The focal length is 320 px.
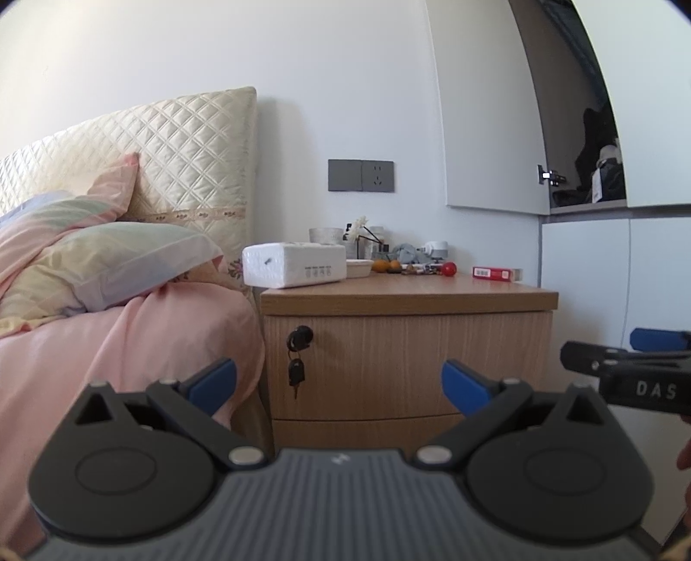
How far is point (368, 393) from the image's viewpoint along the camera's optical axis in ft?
1.271

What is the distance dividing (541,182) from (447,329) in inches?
28.19

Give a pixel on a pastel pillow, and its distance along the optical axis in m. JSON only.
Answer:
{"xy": [108, 263], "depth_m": 0.323}

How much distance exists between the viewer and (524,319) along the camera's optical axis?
38.1 cm

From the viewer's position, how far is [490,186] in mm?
788

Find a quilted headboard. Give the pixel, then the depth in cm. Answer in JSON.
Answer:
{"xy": [190, 151], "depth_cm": 62.7}

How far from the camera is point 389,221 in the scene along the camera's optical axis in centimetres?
81.0

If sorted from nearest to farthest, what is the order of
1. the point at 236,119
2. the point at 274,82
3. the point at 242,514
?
the point at 242,514 < the point at 236,119 < the point at 274,82

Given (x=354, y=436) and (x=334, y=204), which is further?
(x=334, y=204)

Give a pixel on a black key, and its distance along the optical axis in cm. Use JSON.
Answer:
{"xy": [296, 373], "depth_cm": 35.2}

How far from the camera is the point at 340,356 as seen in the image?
38.0cm

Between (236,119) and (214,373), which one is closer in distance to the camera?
(214,373)

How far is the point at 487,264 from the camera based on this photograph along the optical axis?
0.837 meters

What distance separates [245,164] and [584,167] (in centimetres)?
100.9

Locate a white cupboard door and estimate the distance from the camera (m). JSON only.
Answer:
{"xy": [487, 130], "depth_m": 0.765}

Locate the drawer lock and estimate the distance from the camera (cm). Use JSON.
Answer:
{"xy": [301, 335], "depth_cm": 35.7}

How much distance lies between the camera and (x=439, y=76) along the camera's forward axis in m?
0.739

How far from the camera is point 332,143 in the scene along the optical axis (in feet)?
2.548

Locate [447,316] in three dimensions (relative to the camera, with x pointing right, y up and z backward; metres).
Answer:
(0.129, -0.037, -0.377)

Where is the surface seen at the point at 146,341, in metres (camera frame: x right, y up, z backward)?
(-0.197, -0.055, -0.274)

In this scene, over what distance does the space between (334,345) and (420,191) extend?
0.575 metres

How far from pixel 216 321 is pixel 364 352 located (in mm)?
219
